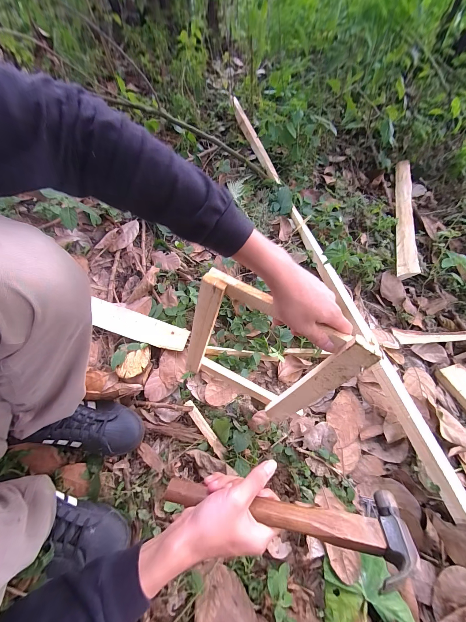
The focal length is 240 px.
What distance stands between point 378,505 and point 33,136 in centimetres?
50.6

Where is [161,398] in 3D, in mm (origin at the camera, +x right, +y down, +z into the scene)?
(-168, 206, 575)

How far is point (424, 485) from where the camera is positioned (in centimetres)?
48.0

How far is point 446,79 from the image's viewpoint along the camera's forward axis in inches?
51.11

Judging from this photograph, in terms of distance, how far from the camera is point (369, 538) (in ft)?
0.859

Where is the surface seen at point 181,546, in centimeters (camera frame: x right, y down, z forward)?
(-5.4, 24.3, 25.2)

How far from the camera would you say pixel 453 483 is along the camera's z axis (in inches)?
18.11

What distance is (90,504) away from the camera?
435mm

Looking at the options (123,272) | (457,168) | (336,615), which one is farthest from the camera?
(457,168)

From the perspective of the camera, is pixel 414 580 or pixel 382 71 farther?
pixel 382 71

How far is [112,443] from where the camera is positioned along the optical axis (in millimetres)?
489

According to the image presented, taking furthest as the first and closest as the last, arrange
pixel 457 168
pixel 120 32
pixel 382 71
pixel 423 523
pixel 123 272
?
pixel 120 32, pixel 457 168, pixel 382 71, pixel 123 272, pixel 423 523

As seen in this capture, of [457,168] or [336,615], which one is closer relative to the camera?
[336,615]

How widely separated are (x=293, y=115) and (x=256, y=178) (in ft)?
0.694

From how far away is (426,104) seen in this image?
1056mm

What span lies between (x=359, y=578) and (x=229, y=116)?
5.364 feet

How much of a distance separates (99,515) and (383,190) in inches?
50.90

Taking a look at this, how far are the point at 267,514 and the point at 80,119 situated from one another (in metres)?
0.439

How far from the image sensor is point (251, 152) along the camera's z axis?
0.998 metres

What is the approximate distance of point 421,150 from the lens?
1026 millimetres

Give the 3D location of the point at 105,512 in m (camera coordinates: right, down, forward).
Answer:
(-0.225, 0.356, 0.432)

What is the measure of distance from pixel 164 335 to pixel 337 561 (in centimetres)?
55.9

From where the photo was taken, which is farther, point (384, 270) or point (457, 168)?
point (457, 168)
